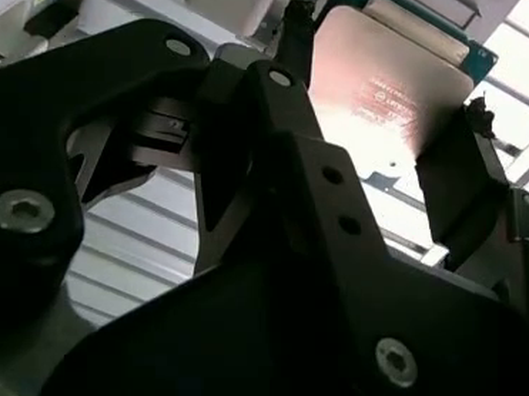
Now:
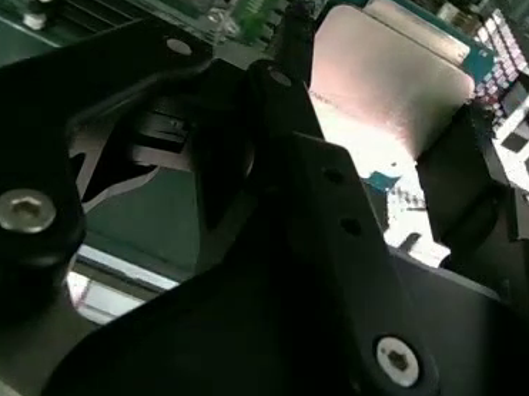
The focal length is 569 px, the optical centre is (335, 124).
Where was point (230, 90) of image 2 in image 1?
on the gripper
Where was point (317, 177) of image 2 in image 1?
on the gripper
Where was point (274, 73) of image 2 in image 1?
on the gripper
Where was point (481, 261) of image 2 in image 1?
on the gripper
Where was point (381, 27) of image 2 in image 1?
moved
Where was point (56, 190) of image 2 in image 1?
on the gripper
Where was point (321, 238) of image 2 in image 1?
on the gripper
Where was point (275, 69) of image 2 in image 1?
on the gripper
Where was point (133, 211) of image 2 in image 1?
out of view
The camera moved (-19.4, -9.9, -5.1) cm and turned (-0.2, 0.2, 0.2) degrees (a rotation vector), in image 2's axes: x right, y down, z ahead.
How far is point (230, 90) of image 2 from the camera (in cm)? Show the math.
Same point in image 1: it moves with the camera, so can't triangulate
Depth by eye: about 10.9 cm
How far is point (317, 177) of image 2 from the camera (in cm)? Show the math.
Same point in image 1: it moves with the camera, so can't triangulate
Depth by eye: about 8.3 cm
